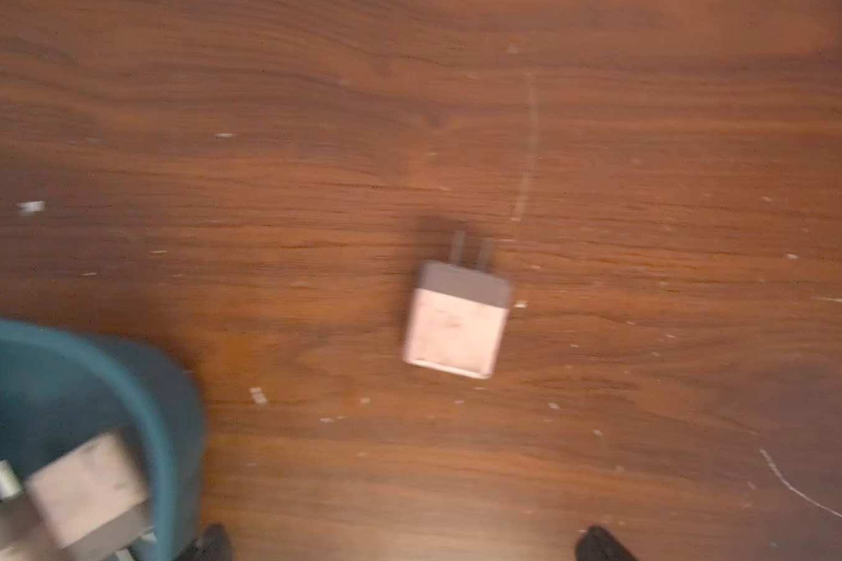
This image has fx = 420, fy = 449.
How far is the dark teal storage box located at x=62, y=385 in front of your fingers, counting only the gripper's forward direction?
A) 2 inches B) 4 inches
B) 4 inches
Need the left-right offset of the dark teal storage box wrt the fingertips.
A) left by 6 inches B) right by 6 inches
A) left by 6 inches
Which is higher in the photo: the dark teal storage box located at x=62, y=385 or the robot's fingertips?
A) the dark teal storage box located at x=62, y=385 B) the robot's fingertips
A) the dark teal storage box located at x=62, y=385
